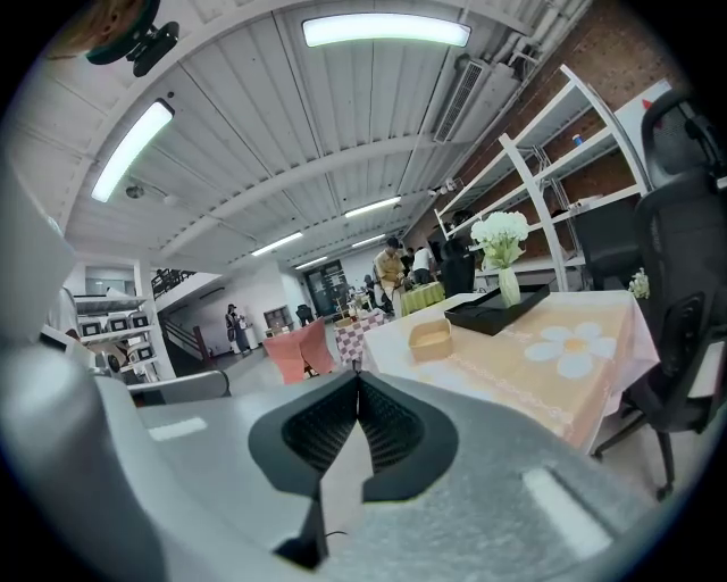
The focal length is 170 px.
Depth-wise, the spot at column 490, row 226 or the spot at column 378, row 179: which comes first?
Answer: The spot at column 490, row 226.
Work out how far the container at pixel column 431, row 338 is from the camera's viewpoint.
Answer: 0.49 meters.
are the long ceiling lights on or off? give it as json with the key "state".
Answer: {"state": "on"}
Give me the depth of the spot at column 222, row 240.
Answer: 2.93 meters.
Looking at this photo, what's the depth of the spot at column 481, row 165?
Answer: 2.08 meters.
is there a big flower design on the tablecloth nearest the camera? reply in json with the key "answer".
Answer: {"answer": "yes"}
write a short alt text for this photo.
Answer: a fisheye view from a gripper in a busy workshop-like room with cloth-covered tables, shelves and a few people in the background.
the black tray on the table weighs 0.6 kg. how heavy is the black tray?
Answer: the black tray weighs 0.6 kg.
